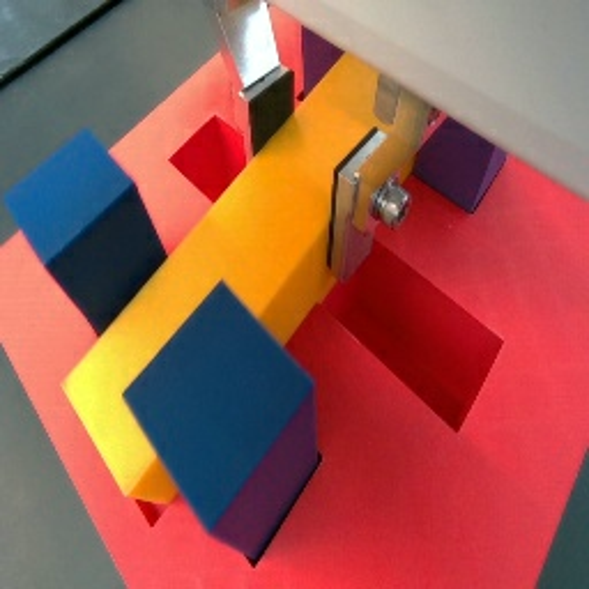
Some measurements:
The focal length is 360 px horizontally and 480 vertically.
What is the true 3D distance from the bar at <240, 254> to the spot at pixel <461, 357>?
I'd say 10.1 cm.
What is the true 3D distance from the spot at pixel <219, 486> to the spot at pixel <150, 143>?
I'd say 16.5 cm.
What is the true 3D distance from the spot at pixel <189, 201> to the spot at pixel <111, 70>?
I'd say 22.2 cm.
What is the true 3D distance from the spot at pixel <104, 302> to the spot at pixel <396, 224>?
I'd say 9.9 cm.
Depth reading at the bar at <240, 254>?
13.0 cm, roughly.
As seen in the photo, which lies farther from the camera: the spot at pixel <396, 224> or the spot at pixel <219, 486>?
Looks like the spot at pixel <396, 224>.
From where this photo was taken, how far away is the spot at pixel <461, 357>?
Roughly 15.5 cm.
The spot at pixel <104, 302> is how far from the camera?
Maybe 11.8 cm.
